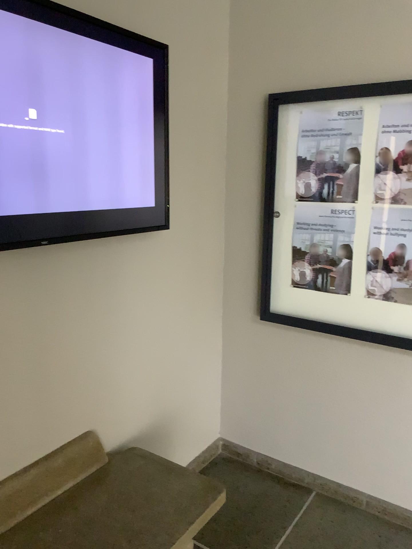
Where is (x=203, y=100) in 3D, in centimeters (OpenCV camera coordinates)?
(-1, -82, 223)

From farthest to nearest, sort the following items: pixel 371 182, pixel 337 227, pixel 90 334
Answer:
pixel 337 227 > pixel 371 182 > pixel 90 334

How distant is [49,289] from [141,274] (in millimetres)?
481

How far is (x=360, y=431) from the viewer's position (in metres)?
2.24

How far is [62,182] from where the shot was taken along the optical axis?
149 centimetres

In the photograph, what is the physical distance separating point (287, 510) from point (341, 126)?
1.85 metres

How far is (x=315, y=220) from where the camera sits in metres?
2.20

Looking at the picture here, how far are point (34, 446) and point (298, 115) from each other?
180cm

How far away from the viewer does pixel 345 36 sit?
6.52ft

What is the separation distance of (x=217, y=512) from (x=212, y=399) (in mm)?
617

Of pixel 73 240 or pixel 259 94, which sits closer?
pixel 73 240

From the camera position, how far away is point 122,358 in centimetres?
196

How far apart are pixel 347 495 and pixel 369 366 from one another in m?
0.69

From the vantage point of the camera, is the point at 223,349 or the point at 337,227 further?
the point at 223,349

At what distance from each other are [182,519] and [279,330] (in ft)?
3.66

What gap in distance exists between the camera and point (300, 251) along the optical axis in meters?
2.27

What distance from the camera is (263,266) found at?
7.88 feet

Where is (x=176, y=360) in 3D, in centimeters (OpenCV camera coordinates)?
(-15, 46, 229)

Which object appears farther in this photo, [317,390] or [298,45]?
[317,390]

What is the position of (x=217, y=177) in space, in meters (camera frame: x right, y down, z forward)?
(0.06, -0.47, 2.39)

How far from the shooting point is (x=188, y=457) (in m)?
2.51

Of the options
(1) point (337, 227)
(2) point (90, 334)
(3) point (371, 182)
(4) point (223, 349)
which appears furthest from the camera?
(4) point (223, 349)

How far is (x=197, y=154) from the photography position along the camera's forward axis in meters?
2.23
